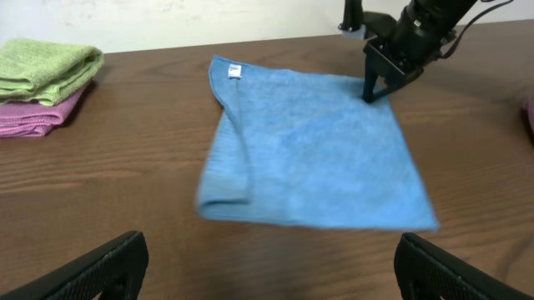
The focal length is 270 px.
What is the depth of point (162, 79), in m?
0.463
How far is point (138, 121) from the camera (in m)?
0.377
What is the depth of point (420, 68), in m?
0.345
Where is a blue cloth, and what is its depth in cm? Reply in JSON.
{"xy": [310, 167], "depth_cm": 32.1}
